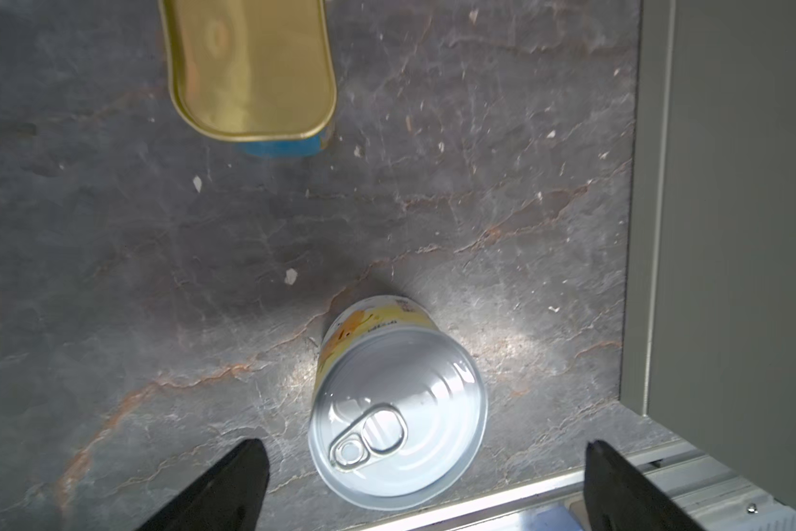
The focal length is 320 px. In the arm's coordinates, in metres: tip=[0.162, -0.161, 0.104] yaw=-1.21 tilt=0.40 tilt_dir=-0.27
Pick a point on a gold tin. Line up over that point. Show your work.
Gold tin: pixel (247, 50)
Where the gripper would land: (393, 394)
Gap right in the image ≈ -0.049 m
Gap up in the image ≈ 0.121 m
Image right, in the arm's axes = (cos(yaw), sin(yaw)) = (cos(-1.21), sin(-1.21)) = (0.353, -0.936)
Image up, in the arm's axes = (-sin(yaw), cos(yaw)) = (0.936, 0.353)
Move = gap right × image right + gap up × image up = -0.049 × (0.353, -0.936) + 0.121 × (0.936, 0.353) = (0.096, 0.089) m
Goal = tip + move = (0.162, -0.161) + (0.096, 0.089) = (0.258, -0.072) m
Length of the move = √(0.096² + 0.089²) = 0.131 m
Lined up to begin with (within 0.02 m)? 0.131 ≥ 0.02, so no
